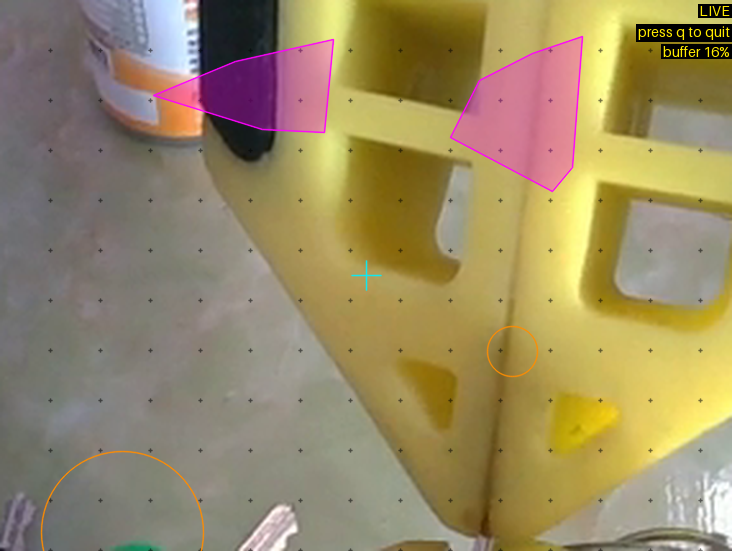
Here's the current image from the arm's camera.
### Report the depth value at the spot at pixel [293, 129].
about 0.074m

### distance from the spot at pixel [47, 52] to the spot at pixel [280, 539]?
about 0.185m

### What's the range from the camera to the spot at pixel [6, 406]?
about 0.268m

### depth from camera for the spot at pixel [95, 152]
about 0.317m

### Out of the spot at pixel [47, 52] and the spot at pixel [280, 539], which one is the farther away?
the spot at pixel [47, 52]

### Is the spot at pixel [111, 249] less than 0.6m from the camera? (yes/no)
yes

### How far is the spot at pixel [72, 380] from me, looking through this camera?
about 0.273m

